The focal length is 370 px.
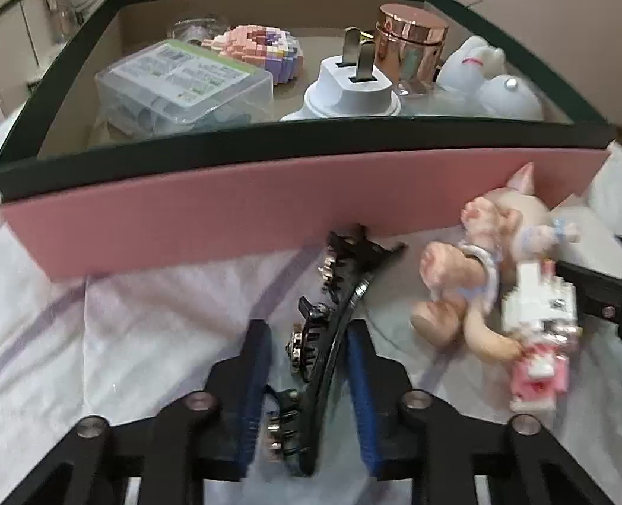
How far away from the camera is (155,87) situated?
0.484ft

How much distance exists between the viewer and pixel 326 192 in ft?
0.405

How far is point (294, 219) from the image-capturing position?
0.429 feet

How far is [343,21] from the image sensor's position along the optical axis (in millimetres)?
279

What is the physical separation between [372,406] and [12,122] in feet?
0.924

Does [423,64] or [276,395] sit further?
[423,64]

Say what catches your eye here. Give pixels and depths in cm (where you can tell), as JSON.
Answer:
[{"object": "white plug adapter", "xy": [354, 90], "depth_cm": 11.6}, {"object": "brick doughnut", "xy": [259, 49], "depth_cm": 18.8}, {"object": "box", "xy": [253, 215], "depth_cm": 12.3}, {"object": "black hair clip", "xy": [330, 322], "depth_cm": 11.9}, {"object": "clear plastic case", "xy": [182, 85]}, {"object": "rose-gold jar", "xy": [408, 37], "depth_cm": 18.7}]

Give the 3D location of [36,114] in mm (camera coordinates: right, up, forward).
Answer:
(-111, 55, 109)

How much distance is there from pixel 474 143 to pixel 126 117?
163 millimetres

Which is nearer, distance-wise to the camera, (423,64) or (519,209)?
(519,209)

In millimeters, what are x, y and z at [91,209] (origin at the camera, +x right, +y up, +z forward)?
(-71, 13, 102)

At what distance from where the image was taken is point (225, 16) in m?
0.251

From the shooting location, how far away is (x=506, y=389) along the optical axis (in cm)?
11.7

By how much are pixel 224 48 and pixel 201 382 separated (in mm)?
186

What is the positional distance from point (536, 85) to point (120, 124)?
253 mm

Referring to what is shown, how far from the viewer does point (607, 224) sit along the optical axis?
0.577 ft

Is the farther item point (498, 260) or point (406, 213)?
point (406, 213)

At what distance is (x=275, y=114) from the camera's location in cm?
19.1
